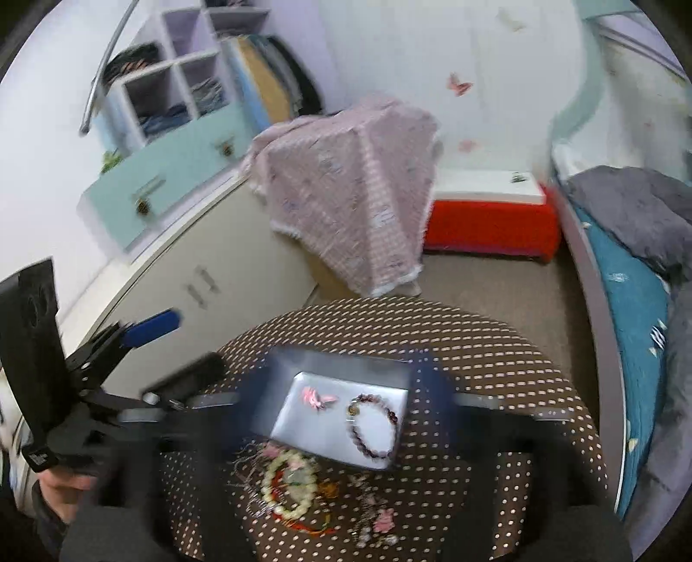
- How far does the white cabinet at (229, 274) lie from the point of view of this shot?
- 88.4 centimeters
